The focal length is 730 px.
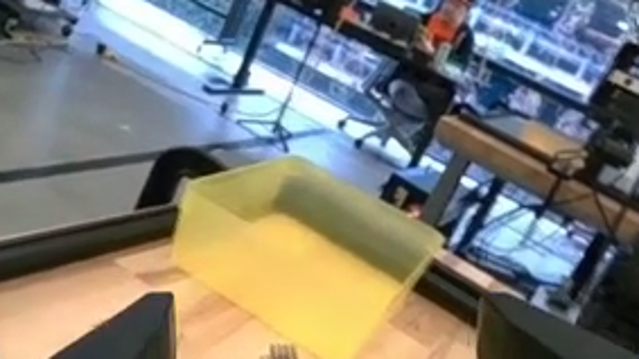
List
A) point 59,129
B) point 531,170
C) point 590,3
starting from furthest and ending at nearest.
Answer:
point 590,3 > point 59,129 > point 531,170

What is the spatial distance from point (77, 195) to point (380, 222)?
77.44 inches

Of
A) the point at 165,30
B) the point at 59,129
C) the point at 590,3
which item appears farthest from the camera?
the point at 165,30

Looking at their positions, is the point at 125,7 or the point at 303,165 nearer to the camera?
the point at 303,165

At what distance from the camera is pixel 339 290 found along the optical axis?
21.28 inches

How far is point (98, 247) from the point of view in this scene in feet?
1.777

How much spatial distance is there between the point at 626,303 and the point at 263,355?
36.7 cm

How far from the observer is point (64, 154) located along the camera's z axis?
2778mm

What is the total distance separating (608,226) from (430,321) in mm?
1304

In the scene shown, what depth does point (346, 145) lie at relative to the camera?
468.5 centimetres

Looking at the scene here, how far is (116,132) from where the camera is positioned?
3259mm

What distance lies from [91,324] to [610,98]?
0.420m

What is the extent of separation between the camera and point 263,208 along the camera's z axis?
75.4 centimetres

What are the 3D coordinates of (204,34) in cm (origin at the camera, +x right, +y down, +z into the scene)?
(-82.6, -102.3, 517.3)

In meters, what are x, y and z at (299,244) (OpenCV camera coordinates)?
(-0.022, 0.066, 0.738)

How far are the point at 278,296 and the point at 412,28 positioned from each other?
3838 millimetres

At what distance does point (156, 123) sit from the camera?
359.0cm

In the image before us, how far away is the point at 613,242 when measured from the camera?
72.40 inches

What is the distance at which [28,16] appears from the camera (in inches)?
155.09

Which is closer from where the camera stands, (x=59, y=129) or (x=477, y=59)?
(x=59, y=129)

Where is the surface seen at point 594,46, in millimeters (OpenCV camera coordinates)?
(1658, -805, 4597)

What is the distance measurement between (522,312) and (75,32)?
468.5 centimetres
